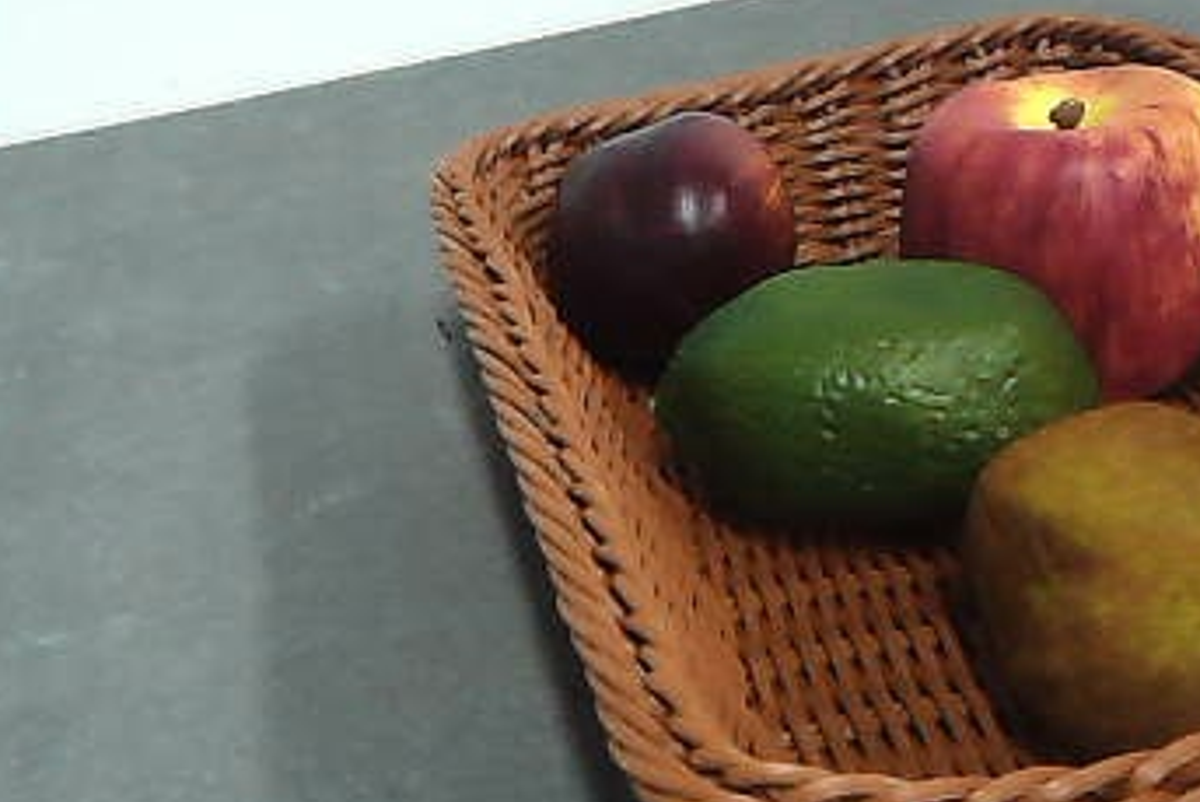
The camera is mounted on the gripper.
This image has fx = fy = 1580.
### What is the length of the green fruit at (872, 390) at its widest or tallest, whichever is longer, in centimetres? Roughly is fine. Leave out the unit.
9

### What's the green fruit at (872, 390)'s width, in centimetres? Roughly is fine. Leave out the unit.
6

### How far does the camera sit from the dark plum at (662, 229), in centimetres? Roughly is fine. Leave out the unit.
38

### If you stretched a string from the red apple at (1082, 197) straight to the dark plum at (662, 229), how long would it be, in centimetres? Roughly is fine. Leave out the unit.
9

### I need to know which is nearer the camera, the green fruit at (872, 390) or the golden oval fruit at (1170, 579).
golden oval fruit

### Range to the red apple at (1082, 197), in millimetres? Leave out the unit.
326

